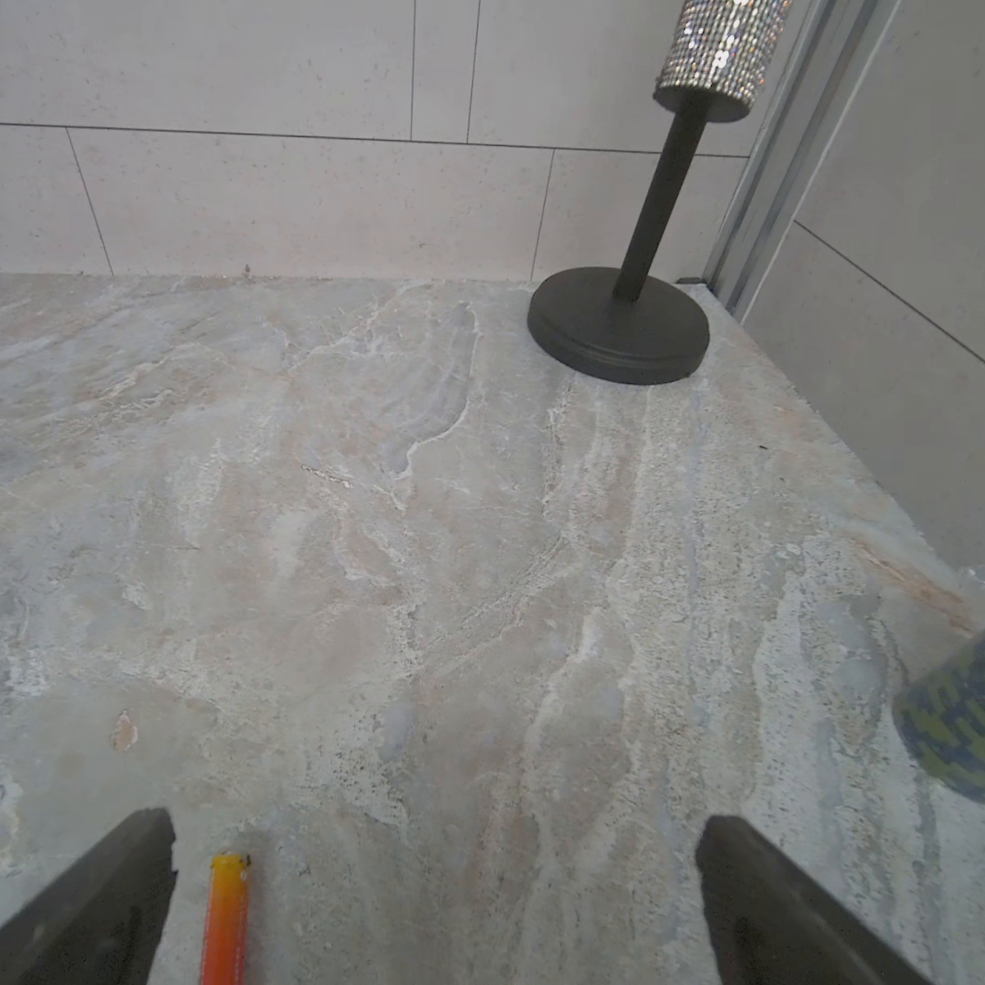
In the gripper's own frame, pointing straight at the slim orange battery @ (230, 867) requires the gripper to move down.
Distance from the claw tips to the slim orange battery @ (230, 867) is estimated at 8.6 centimeters.
